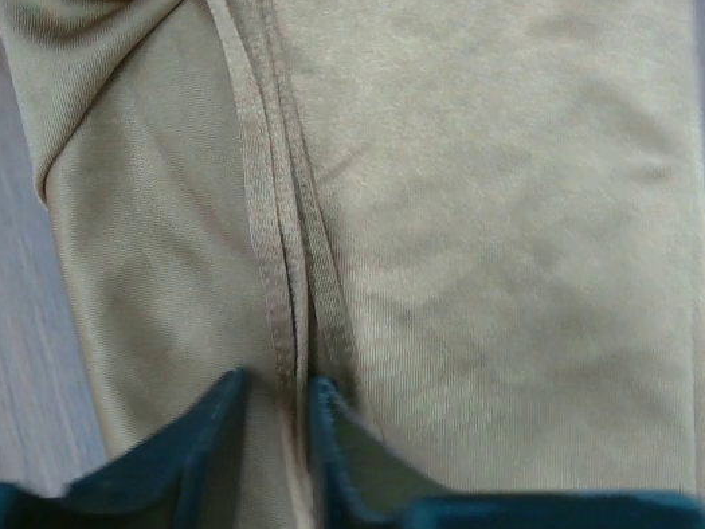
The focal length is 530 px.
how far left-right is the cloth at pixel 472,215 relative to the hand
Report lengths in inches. 2 in to the right
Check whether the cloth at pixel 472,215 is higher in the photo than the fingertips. yes
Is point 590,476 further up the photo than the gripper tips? no
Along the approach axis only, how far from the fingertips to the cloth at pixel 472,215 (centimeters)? 3 cm
